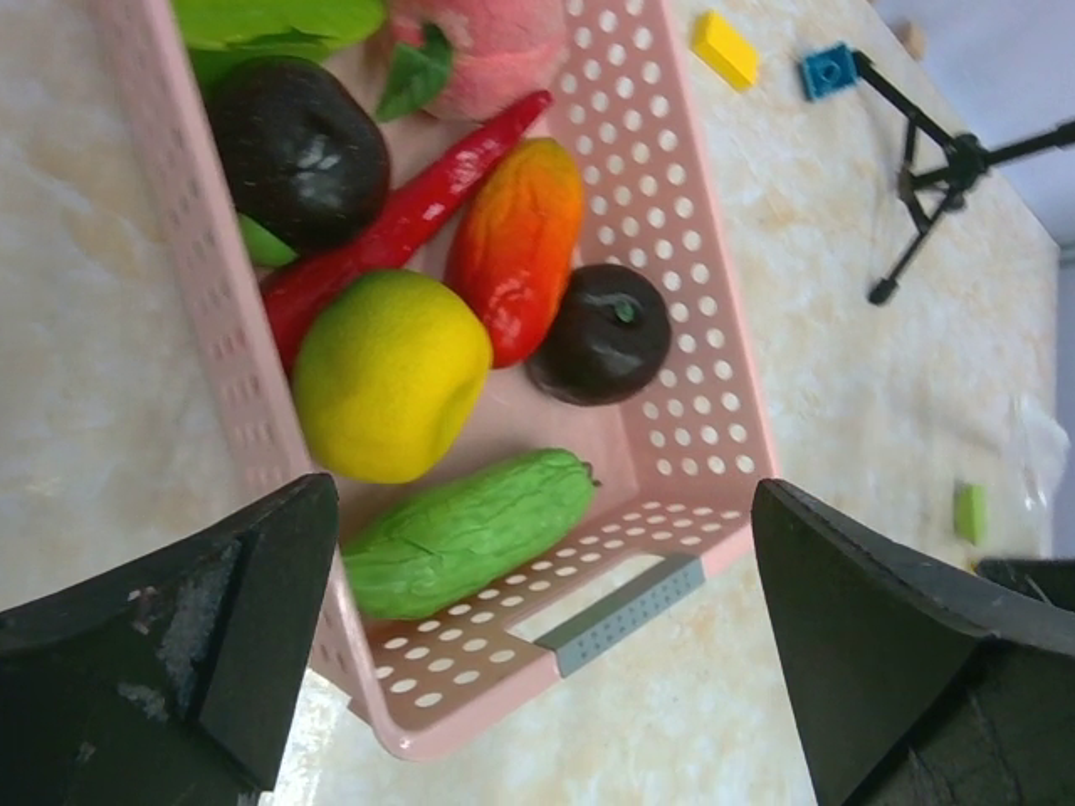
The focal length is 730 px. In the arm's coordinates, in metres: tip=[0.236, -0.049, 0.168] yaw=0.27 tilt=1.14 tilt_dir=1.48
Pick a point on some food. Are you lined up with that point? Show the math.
Food: pixel (484, 521)
Going straight down, the gripper lands at: (283, 502)
Offset right in the picture ≈ 0.062 m
Offset up in the picture ≈ -0.007 m
Picture right, in the arm's axes = (cos(yaw), sin(yaw)) = (cos(0.27), sin(0.27)) = (0.964, 0.267)
Picture up, in the arm's axes = (-sin(yaw), cos(yaw)) = (-0.267, 0.964)
Move = offset right * picture right + offset up * picture up = 0.062 * (0.964, 0.267) + (-0.007) * (-0.267, 0.964) = (0.062, 0.010) m
Target = tip + move = (0.236, -0.049) + (0.062, 0.010) = (0.298, -0.039) m
Distance to move = sqrt(0.062^2 + 0.010^2) = 0.063 m
Lined up (within 0.02 m)? 0.063 >= 0.02, so no
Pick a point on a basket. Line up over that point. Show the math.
Basket: pixel (435, 675)
Going straight down, the gripper lands at: (283, 502)
Offset right in the picture ≈ 0.033 m
Offset up in the picture ≈ -0.056 m
Picture right, in the arm's axes = (cos(yaw), sin(yaw)) = (cos(0.27), sin(0.27)) = (0.964, 0.267)
Picture up, in the arm's axes = (-sin(yaw), cos(yaw)) = (-0.267, 0.964)
Move = offset right * picture right + offset up * picture up = 0.033 * (0.964, 0.267) + (-0.056) * (-0.267, 0.964) = (0.047, -0.045) m
Target = tip + move = (0.236, -0.049) + (0.047, -0.045) = (0.283, -0.094) m
Distance to move = sqrt(0.047^2 + (-0.045)^2) = 0.065 m
Lined up before moving (within 0.02 m)? 0.065 >= 0.02, so no
